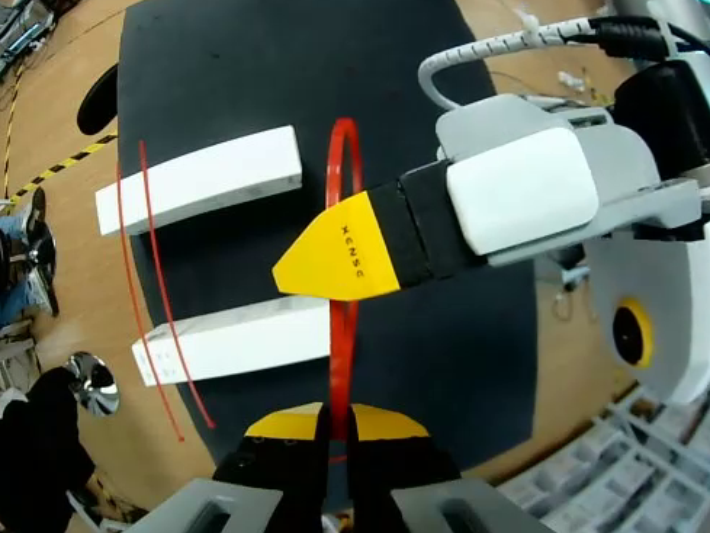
**Which one's nearer, the point at (219,42) or the point at (521,312)?**
point at (219,42)

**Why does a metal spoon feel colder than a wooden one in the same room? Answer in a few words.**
Metal conducts heat away faster

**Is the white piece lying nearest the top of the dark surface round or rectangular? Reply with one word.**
Rectangular

**is the black table at (308,31) closer than 80 cm to the camera
Yes or no?**
Yes.

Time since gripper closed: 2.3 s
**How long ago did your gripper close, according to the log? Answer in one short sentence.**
Your log says the gripper closed 2.3 s ago.

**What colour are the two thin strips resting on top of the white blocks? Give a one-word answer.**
Red

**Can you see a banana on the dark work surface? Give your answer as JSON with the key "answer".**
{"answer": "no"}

